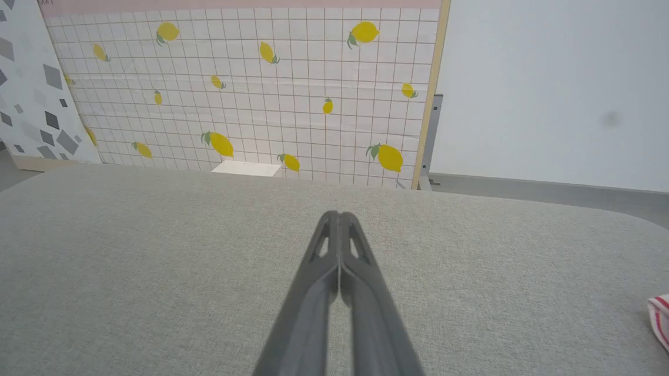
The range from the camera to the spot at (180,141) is 1054 millimetres.
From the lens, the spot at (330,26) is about 785 millimetres away.
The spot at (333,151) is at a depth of 960 millimetres.
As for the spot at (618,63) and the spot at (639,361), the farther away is the spot at (618,63).
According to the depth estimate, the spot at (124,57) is 930 millimetres from the camera.
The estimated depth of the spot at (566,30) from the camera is 835 millimetres.
